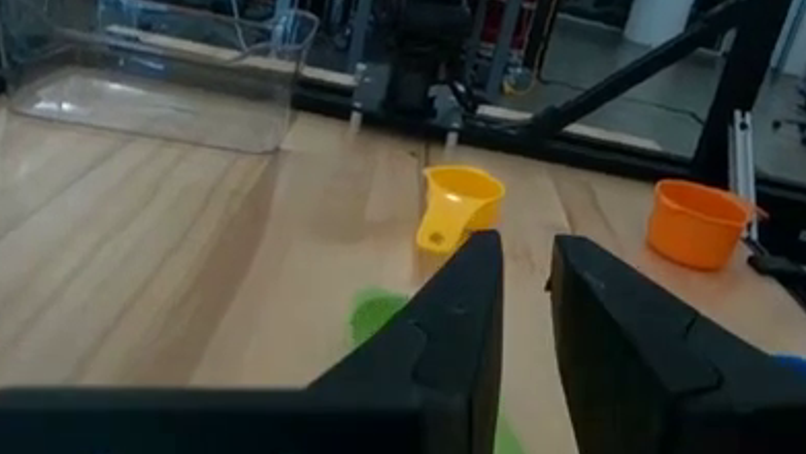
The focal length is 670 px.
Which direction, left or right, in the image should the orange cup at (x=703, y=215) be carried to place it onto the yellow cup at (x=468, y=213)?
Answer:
left
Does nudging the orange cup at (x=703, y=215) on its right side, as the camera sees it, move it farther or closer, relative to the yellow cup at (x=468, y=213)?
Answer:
closer
